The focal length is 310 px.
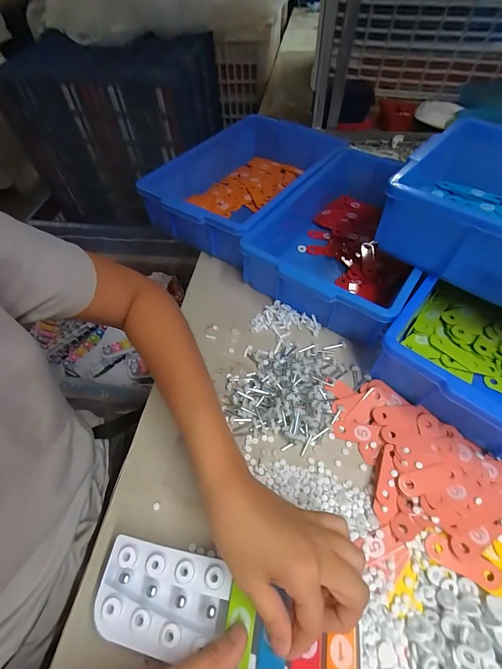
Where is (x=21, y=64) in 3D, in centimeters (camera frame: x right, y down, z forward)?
(-65.5, -77.2, 88.3)

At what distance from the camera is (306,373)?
0.429 metres

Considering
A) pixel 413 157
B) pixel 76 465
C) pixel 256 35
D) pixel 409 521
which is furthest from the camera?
pixel 256 35

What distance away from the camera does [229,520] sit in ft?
0.797

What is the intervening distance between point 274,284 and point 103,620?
0.407m

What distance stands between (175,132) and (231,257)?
0.624 metres

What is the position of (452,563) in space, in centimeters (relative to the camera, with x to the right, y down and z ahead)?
(19.8, 22.4, 30.2)

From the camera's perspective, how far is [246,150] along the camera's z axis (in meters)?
0.719

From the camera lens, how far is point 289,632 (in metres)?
0.231

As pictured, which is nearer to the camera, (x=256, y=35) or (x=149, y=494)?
(x=149, y=494)

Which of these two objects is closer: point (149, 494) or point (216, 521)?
point (216, 521)

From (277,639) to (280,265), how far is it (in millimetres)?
380

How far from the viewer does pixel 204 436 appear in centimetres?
30.0

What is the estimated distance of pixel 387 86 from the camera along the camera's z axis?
92.5 centimetres

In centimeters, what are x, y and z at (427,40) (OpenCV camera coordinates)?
(48.0, -79.8, 83.8)

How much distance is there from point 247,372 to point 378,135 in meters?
0.748

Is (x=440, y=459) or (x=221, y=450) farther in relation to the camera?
(x=440, y=459)

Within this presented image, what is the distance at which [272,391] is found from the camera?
0.408 metres

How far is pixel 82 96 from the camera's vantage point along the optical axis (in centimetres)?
88.9

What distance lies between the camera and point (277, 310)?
49.1cm

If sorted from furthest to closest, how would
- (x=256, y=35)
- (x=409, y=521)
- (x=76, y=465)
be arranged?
1. (x=256, y=35)
2. (x=76, y=465)
3. (x=409, y=521)

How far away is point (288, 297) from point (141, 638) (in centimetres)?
40.7

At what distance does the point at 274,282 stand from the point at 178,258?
31.31 inches
